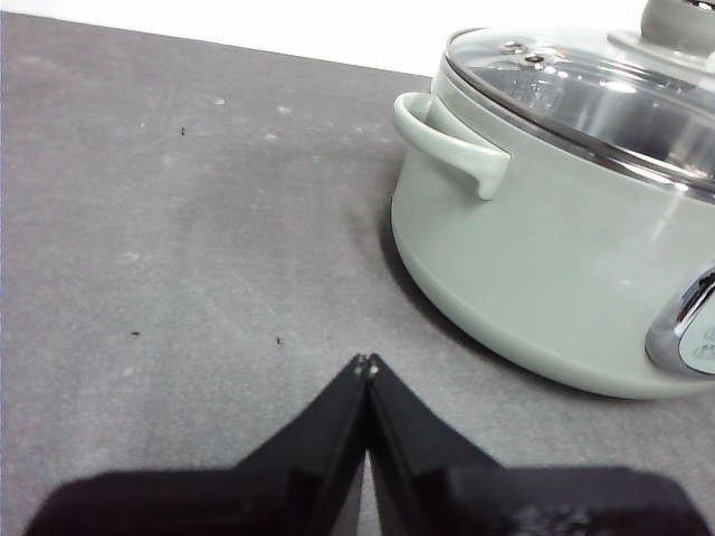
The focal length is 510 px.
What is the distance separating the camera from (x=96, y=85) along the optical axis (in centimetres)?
48.4

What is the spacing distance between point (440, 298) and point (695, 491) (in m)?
0.159

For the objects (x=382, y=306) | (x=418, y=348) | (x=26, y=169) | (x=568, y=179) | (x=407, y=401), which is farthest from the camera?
(x=26, y=169)

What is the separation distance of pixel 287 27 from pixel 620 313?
59.9 centimetres

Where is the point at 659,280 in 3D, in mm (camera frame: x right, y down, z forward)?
(128, 5, 223)

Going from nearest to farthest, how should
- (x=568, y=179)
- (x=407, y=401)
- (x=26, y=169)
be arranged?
(x=407, y=401), (x=568, y=179), (x=26, y=169)

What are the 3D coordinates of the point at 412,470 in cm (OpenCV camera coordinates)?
(0.7, 3.0, 7.7)

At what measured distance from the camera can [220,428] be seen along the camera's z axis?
22.9cm

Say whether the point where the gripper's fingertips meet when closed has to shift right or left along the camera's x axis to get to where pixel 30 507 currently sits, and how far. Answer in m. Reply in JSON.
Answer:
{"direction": "left", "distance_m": 0.124}

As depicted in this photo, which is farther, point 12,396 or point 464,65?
point 464,65

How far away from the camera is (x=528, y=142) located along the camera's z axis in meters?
0.226

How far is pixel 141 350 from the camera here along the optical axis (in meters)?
0.253

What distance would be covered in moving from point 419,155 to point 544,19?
0.568 metres

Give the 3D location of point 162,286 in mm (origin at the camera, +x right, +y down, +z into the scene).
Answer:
(-116, 10, 291)

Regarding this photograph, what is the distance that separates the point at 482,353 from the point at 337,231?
0.452ft

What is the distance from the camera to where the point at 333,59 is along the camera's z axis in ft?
2.347

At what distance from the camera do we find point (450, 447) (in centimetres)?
8.5

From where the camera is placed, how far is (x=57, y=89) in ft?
1.506

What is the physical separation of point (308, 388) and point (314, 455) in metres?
0.178

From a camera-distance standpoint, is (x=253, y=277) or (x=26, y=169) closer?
(x=253, y=277)

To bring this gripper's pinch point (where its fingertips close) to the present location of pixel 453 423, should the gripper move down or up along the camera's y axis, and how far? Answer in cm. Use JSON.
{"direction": "down", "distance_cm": 5.2}

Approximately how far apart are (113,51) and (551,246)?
1.778 feet

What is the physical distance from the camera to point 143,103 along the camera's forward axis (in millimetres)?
474

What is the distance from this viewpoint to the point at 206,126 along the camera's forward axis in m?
0.462

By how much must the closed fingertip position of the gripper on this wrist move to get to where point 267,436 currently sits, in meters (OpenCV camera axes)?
(-0.044, 0.049, 0.098)

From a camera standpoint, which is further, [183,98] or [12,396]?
[183,98]

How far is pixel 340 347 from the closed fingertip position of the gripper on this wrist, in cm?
15.1
